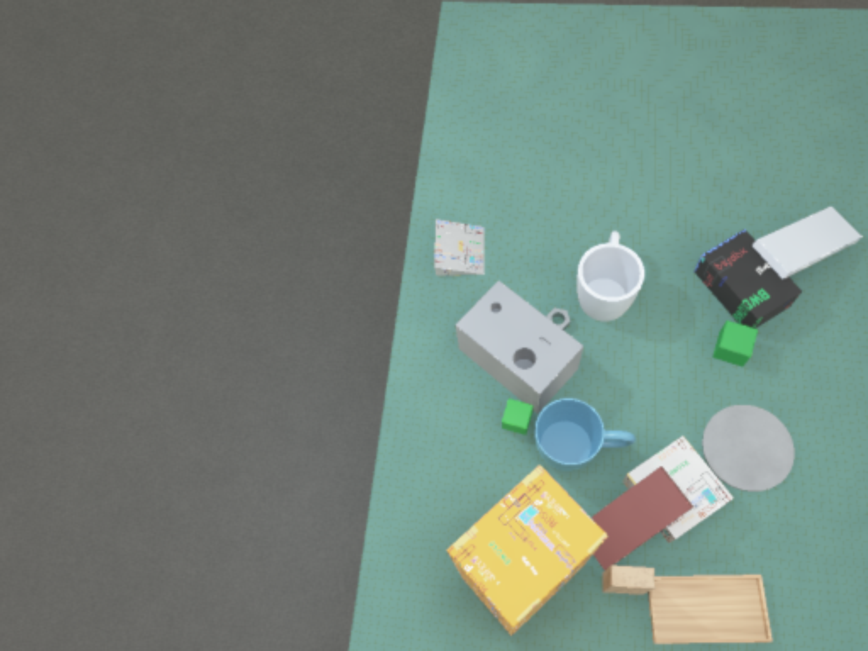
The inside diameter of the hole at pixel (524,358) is 0.026 m.
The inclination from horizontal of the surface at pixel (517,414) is 1 degree.
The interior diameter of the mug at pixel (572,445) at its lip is 0.070 m.
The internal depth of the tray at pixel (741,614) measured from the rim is 0.009 m.
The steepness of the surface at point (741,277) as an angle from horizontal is 0 degrees.
